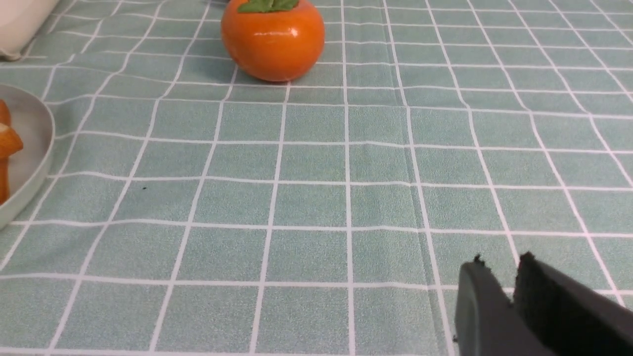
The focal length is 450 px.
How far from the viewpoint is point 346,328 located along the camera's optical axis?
224 millimetres

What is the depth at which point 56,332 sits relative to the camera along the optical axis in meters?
0.220

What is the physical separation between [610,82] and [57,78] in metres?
0.467

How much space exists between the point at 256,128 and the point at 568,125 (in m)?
0.237

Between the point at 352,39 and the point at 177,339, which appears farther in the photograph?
the point at 352,39

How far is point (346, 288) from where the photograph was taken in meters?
0.240

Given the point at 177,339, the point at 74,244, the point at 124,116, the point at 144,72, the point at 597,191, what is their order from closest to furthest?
the point at 177,339 → the point at 74,244 → the point at 597,191 → the point at 124,116 → the point at 144,72

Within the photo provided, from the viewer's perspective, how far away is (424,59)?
415 millimetres

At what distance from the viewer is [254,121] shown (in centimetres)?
33.9

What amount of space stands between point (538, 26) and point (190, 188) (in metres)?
0.389

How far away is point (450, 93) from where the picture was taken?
1.228 feet

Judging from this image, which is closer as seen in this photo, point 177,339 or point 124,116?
point 177,339

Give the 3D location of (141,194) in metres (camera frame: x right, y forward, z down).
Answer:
(-0.117, 0.286, 0.005)

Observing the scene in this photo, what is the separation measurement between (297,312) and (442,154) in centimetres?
15.8

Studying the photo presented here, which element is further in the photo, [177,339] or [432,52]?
[432,52]

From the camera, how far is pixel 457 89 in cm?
37.8

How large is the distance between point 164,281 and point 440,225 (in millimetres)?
162

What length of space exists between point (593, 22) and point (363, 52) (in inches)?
10.02

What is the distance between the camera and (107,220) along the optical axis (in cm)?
27.1

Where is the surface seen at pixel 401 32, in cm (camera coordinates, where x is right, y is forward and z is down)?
(7.6, 45.0, -15.4)

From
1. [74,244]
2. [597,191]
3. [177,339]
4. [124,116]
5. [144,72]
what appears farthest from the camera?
[144,72]

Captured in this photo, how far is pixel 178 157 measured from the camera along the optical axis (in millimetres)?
313

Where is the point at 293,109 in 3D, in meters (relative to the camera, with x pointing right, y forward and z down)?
(-0.025, 0.348, -0.060)
